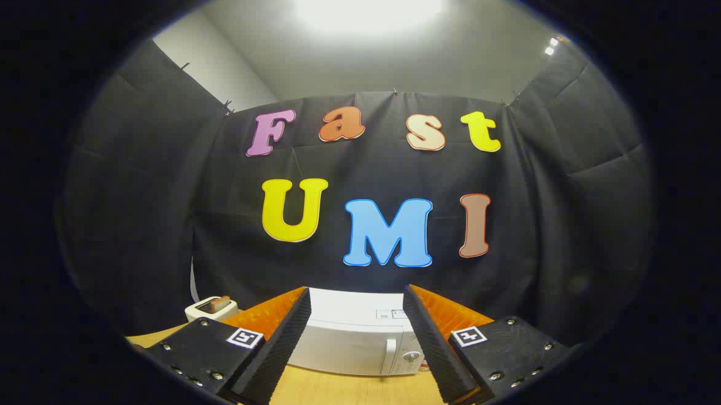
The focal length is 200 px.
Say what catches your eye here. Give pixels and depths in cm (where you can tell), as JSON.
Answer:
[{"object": "wooden table", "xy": [341, 397]}, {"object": "microwave", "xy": [354, 342], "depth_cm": 34.6}, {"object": "toaster", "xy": [209, 307], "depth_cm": 43.3}, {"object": "control panel", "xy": [412, 361]}]

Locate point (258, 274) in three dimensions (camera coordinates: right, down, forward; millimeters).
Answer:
(-462, 368, 769)

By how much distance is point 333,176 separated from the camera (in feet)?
2.774

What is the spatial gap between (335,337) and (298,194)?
657mm

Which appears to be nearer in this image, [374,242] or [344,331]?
[344,331]

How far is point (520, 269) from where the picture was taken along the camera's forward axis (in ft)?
2.102

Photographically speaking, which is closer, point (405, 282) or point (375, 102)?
point (405, 282)

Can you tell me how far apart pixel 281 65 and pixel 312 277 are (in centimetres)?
257.1

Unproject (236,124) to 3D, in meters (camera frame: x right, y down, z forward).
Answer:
(-0.772, -0.575, 0.998)

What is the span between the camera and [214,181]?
2.915 ft

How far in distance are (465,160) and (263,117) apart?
1122mm

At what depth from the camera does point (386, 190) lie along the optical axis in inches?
31.29

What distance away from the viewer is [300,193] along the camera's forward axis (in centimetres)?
83.8

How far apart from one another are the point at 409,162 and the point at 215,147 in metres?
1.114

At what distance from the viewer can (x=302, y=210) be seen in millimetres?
817

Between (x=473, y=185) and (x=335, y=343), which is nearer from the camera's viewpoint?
(x=335, y=343)

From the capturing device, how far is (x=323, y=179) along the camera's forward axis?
84.5cm

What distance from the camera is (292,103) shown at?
39.48 inches
